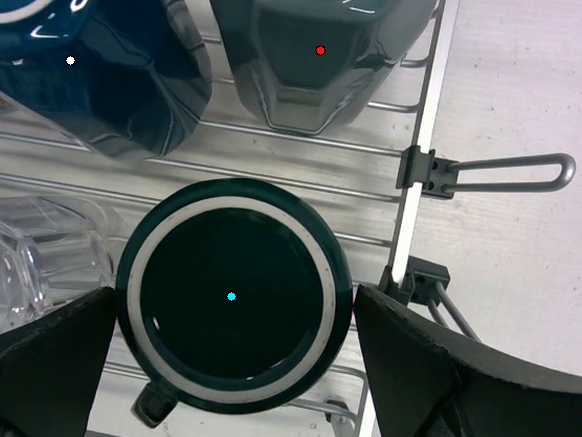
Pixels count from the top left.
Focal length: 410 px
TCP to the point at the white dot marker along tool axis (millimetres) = 40
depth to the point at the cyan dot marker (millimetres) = 138
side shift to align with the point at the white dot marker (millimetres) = left by 45
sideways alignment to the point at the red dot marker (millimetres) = right by 28
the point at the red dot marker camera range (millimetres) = 121
